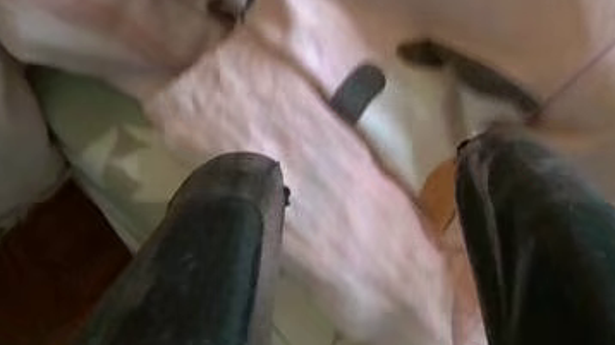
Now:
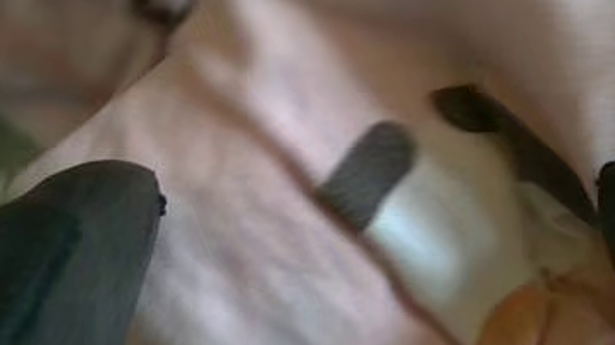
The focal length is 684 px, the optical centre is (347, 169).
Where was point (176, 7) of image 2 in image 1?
[237, 8]
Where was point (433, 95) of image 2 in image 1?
[393, 46]
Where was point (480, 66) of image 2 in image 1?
[417, 28]
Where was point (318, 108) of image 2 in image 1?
[328, 55]
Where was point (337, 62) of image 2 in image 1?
[339, 29]
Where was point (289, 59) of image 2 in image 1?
[312, 28]
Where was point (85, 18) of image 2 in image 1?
[179, 17]
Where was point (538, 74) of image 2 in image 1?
[447, 30]
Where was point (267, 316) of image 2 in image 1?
[302, 169]
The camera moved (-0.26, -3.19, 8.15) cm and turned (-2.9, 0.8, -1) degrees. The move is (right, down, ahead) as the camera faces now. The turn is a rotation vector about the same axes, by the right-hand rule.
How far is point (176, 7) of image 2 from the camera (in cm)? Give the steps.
Match in image 1: (237, 8)
Lens distortion: small
With the camera's turn undone = (237, 8) rotated by (2.9, -0.8, 1) degrees = (229, -31)
Disparity in x = 229 - 176 = 53 px
Pixels from centre = 229 - 347 = -118 px
Depth = (focal length · move right - pixels from centre · move ahead) / disparity = (684 · (-0.26) - (-118) · 8.15) / 53 = (-177.84 - (-961.7)) / 53 = 783.86 / 53 = 14.8 cm
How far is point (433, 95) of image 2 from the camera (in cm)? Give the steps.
Match in image 1: (393, 46)
Lens distortion: small
With the camera's turn undone = (393, 46) rotated by (2.9, -0.8, 1) degrees = (386, 11)
Disparity in y = 11 - 95 = -84 px
Pixels from centre = 11 - 169 = -158 px
Depth = (focal length · move down - pixels from centre · move ahead) / disparity = (684 · (-3.19) - (-158) · 8.15) / (-84) = (-2181.96 - (-1287.7)) / (-84) = -894.26 / (-84) = 10.6 cm
